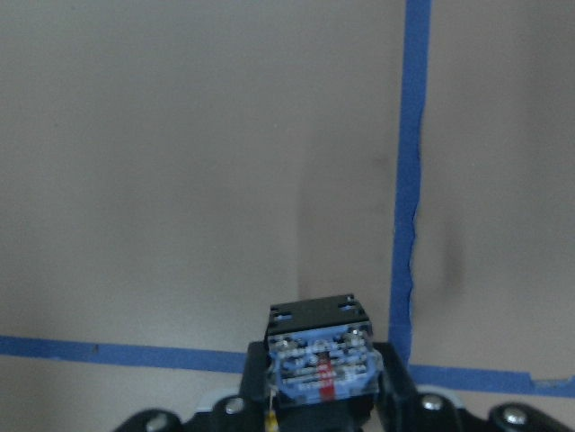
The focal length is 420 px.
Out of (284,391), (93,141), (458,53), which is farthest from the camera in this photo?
(93,141)

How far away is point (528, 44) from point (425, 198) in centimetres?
6.9

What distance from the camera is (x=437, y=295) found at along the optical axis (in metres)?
0.170

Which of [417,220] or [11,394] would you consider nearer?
[417,220]

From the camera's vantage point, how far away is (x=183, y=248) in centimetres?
18.2

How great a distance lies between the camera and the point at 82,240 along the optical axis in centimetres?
18.7

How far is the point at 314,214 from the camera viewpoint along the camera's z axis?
17.4 cm

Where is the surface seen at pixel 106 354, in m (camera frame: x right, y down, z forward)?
(-0.083, 0.062, 0.191)

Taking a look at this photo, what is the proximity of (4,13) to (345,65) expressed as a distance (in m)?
0.153

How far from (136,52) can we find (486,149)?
15.0cm

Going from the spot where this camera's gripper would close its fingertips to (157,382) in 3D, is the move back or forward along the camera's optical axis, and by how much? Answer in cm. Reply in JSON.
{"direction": "forward", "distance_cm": 2.8}

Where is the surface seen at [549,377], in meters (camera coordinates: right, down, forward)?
(0.105, 0.064, 0.167)

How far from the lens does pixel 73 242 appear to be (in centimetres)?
18.8

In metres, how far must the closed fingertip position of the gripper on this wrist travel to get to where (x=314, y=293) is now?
0.030

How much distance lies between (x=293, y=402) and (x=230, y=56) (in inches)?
5.33

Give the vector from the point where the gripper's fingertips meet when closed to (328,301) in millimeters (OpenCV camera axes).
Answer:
(4, -25, 5)

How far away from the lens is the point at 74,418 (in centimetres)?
19.5

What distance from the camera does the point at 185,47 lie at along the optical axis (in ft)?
0.573

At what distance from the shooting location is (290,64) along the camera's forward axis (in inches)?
6.68

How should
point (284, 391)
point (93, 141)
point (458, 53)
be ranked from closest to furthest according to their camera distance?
point (284, 391) → point (458, 53) → point (93, 141)

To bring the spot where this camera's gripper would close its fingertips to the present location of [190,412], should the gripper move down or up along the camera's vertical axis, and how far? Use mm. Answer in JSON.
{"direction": "down", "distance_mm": 30}

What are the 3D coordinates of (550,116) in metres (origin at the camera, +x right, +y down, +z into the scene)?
(0.100, -0.039, 0.160)

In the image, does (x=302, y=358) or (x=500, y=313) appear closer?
(x=302, y=358)

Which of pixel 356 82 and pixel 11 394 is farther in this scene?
pixel 11 394

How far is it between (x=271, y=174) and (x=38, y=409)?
0.159 m

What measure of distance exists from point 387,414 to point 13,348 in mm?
174

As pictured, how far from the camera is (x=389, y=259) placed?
17.1 cm
